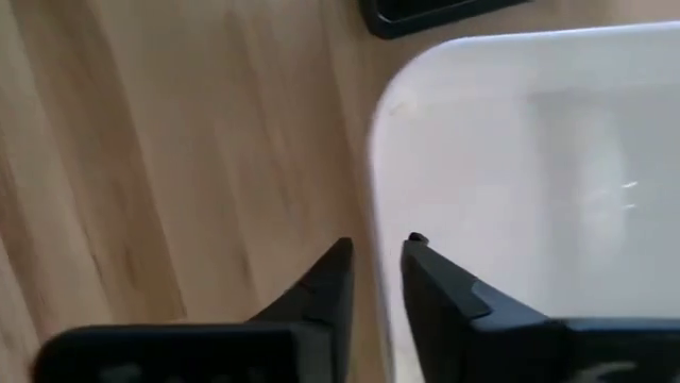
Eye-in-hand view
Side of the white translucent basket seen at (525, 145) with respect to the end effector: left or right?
Right
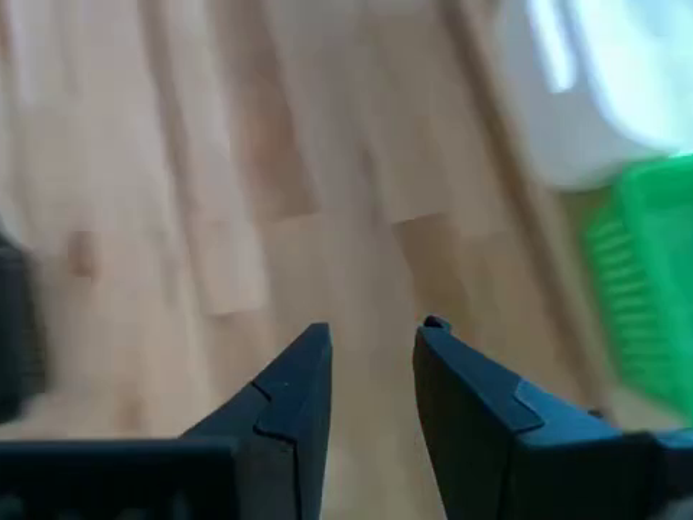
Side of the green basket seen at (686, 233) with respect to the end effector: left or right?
Right
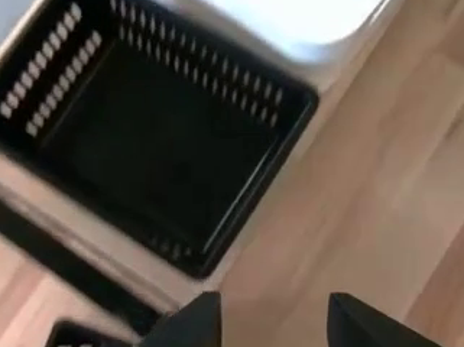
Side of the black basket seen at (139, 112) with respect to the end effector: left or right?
Left
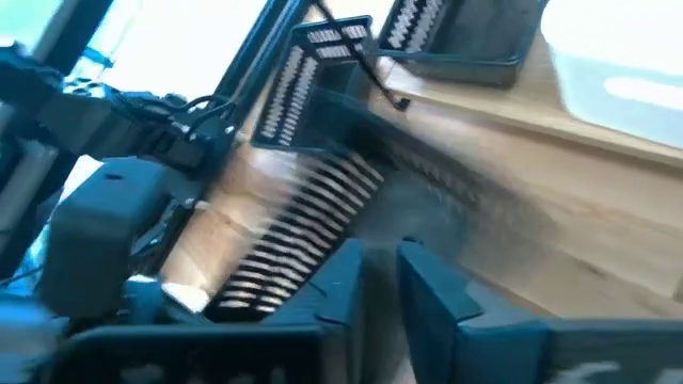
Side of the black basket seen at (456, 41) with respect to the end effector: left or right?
Right
